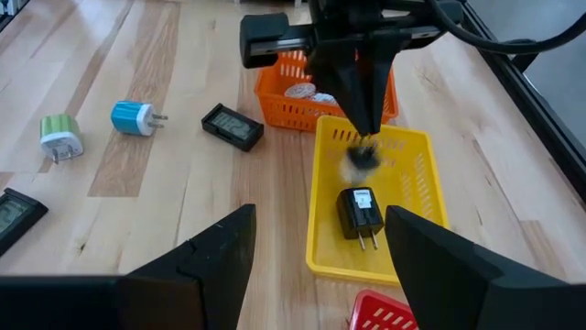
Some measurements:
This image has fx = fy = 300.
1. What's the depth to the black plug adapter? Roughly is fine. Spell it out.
twenty-six centimetres
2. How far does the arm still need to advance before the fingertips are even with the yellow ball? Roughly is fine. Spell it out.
not in view
